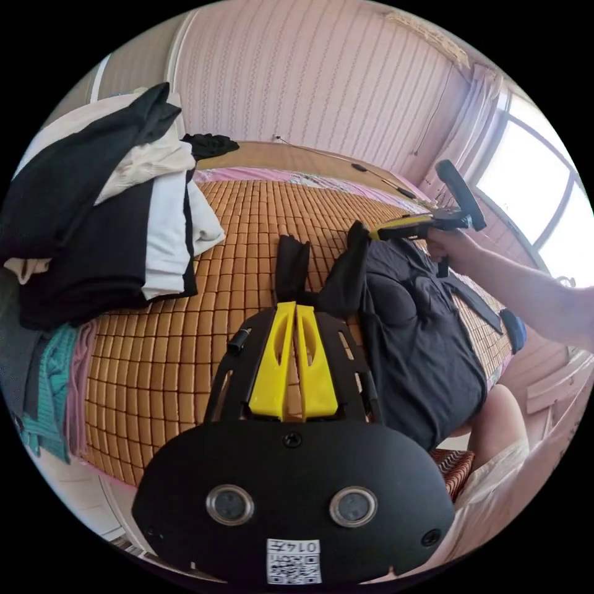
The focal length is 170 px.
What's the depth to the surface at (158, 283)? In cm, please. 17.8
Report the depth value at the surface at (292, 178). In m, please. 0.639
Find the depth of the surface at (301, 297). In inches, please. 11.8
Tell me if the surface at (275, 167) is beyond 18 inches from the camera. Yes
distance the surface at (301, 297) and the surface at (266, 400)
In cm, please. 24.3
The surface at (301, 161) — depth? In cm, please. 84.1
